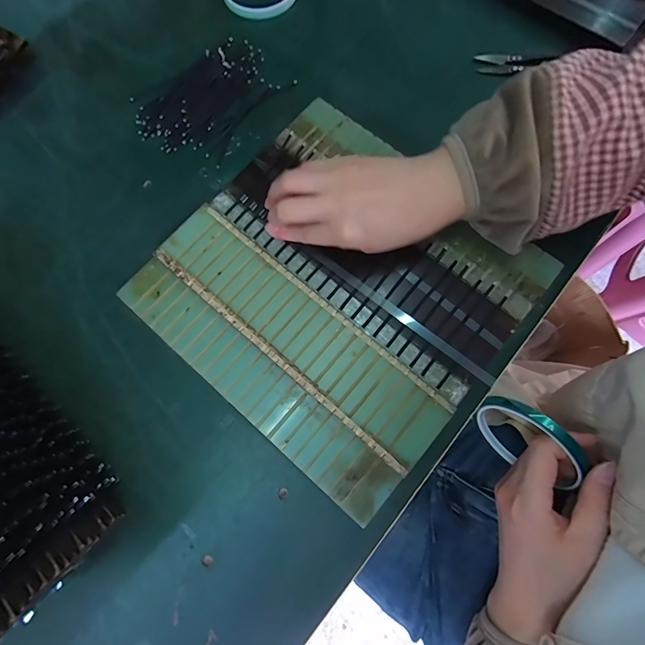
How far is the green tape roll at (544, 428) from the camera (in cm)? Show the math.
Endpoints: (479, 408), (586, 475)
Real size ≈ 9.8 cm
Size in pixels = √((586 - 479)² + (475 - 408)²) = 126 px
Focal length ≈ 360 px
Depth = focal length × real size / size in pixels = 360 × 9.8 / 126 = 28.0 cm
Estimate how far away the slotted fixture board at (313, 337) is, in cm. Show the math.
Endpoints: (202, 204), (448, 422)
Real size ≈ 27.0 cm
Size in pixels = √((448 - 202)² + (422 - 204)²) = 329 px
Depth = focal length × real size / size in pixels = 360 × 27.0 / 329 = 29.5 cm
